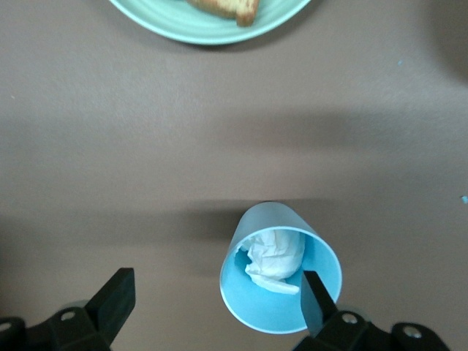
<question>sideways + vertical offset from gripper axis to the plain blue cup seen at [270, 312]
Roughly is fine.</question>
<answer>Go 3 centimetres right and 4 centimetres down.</answer>
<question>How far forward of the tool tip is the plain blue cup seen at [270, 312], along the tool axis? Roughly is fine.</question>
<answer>It's 3 centimetres.</answer>
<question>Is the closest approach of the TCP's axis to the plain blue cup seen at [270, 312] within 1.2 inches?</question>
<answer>no</answer>
